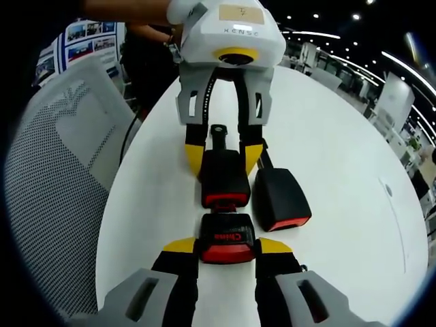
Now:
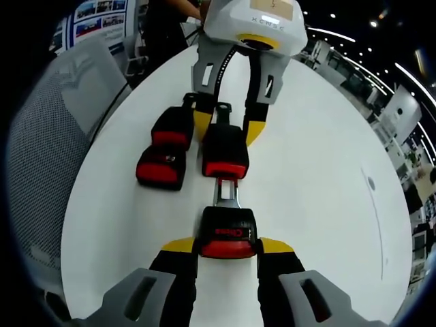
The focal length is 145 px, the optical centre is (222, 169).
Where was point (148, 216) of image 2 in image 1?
[213, 285]
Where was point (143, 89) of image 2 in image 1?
[155, 121]
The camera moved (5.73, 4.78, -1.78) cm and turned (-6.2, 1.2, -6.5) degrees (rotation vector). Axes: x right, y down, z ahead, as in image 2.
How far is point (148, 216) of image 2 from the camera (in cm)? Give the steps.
In image 1: (213, 285)
Lens distortion: too large to triangulate
Estimated depth ≈ 13.7 cm
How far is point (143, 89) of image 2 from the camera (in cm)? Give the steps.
In image 1: (155, 121)
Lens distortion: too large to triangulate
Estimated depth ≈ 27.4 cm
